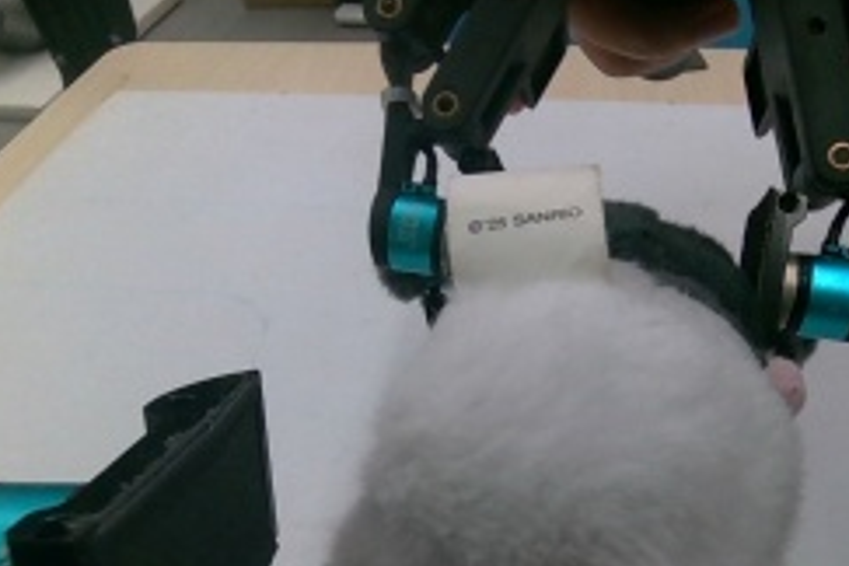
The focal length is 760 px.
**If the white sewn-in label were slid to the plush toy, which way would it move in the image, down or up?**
down

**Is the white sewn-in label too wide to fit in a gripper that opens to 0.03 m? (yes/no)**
no

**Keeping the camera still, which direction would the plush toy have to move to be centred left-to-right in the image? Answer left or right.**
left

